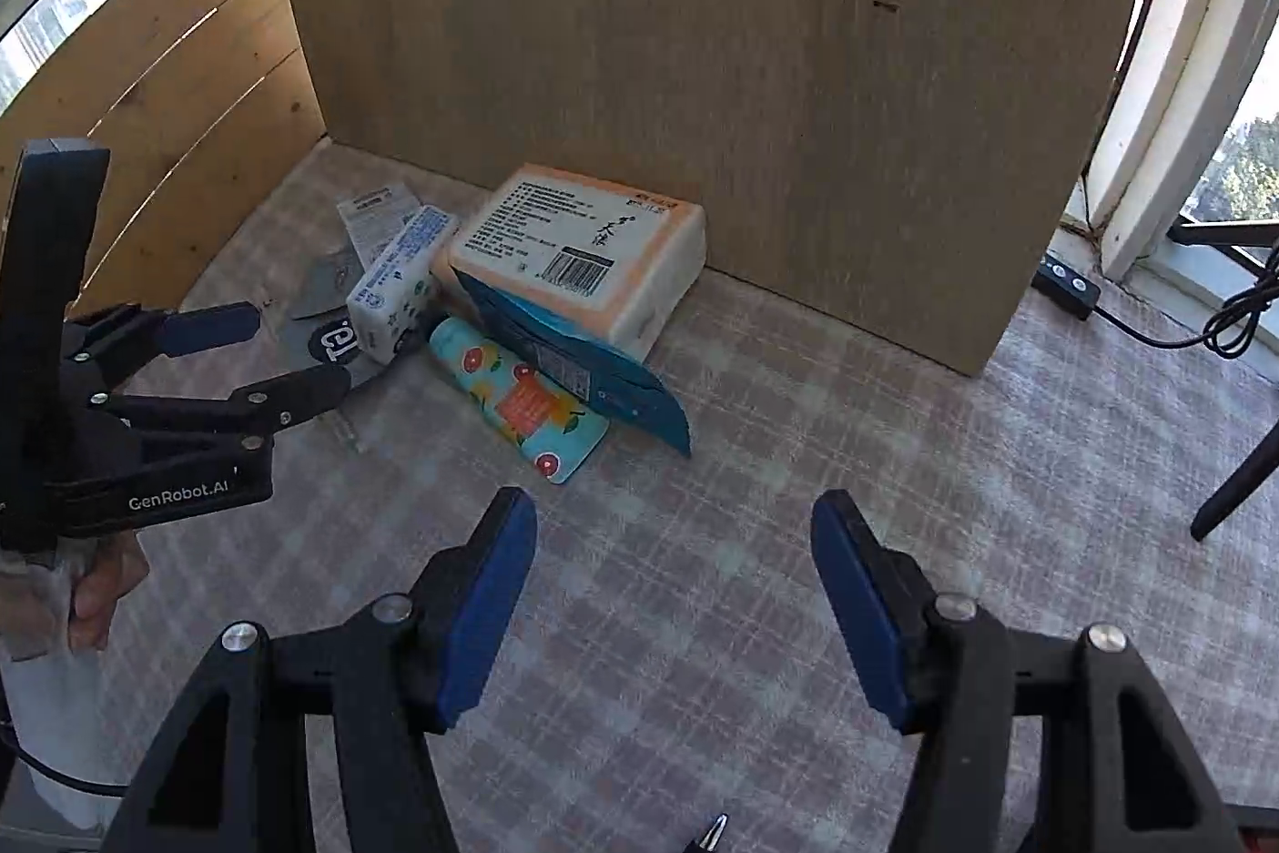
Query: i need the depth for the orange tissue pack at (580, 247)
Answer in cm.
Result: 24.6cm
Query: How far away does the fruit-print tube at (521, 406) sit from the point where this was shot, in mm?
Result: 252mm
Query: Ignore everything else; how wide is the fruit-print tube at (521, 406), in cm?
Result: 3.2cm
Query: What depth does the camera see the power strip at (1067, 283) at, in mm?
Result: 242mm
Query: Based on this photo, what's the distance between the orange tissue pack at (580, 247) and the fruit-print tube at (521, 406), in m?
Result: 0.078m
